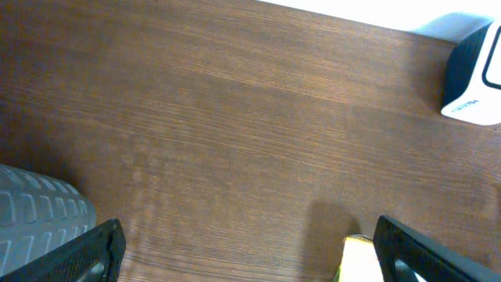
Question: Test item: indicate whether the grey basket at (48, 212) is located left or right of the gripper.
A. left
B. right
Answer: A

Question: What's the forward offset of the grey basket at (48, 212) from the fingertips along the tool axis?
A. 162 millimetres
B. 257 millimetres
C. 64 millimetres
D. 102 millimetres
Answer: D

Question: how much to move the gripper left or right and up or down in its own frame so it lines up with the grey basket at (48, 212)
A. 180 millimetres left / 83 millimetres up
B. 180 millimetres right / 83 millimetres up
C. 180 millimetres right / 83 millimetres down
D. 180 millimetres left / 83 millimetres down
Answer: D

